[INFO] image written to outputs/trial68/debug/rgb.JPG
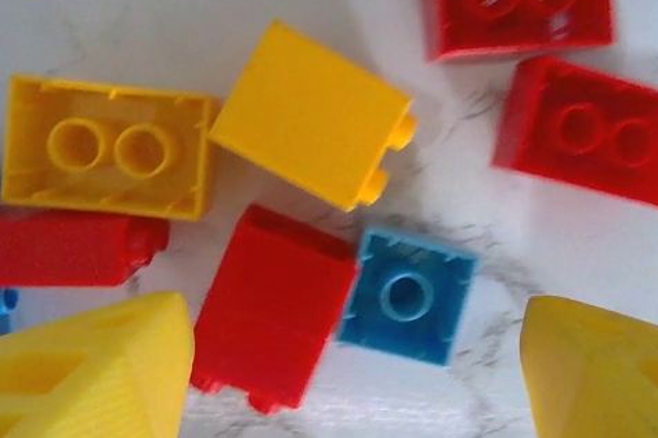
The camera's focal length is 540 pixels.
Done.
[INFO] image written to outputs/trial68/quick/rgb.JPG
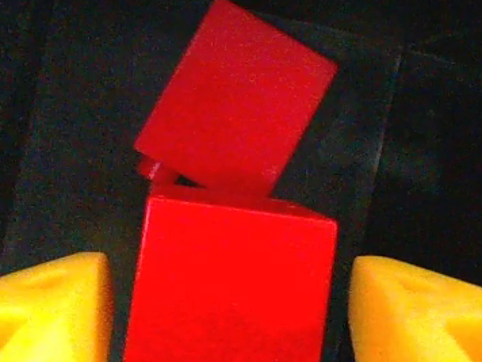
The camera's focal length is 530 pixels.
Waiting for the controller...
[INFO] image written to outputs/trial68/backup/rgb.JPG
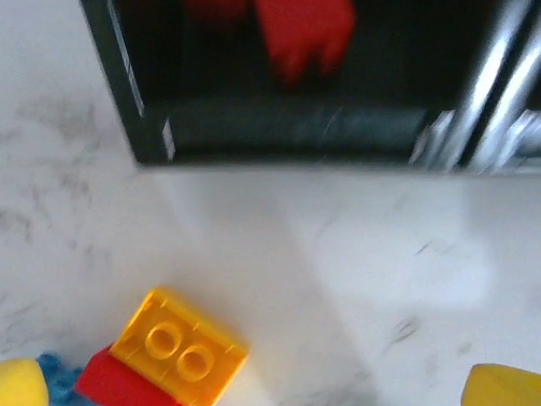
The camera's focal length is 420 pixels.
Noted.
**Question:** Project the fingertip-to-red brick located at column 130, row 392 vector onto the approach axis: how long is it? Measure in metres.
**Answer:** The fingertips would come level with the red brick located at column 130, row 392 after a forward move of 0.047 m.

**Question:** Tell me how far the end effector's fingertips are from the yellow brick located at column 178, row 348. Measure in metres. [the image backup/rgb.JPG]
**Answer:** The gap from the gripper tips to the yellow brick located at column 178, row 348 is around 0.084 m.

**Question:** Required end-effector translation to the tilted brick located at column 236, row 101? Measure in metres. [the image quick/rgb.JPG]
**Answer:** In the tool frame, the tilted brick located at column 236, row 101 is offset from the fingertips by 0.000 m to the right, 0.019 m up and 0.035 m forward.

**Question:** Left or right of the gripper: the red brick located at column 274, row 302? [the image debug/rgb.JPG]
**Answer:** With the gripper as reference, the red brick located at column 274, row 302 sits to the left.

